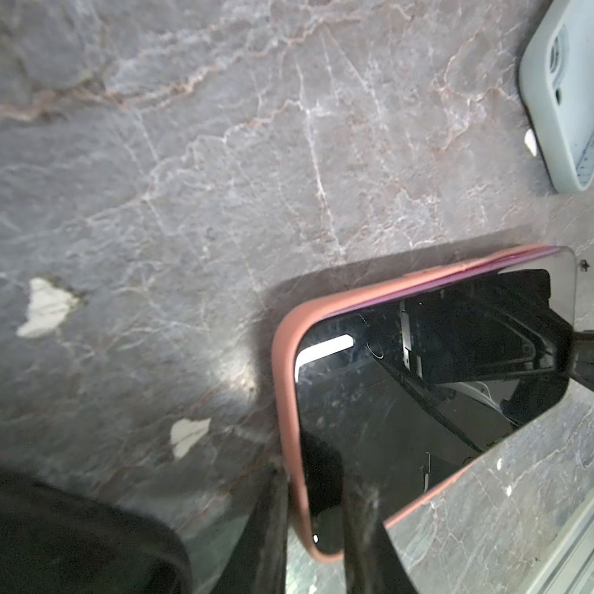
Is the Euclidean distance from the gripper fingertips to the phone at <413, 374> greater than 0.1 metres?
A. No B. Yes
A
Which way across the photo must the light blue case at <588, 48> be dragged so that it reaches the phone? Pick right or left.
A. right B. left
B
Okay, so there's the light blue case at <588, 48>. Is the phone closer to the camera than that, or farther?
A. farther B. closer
B
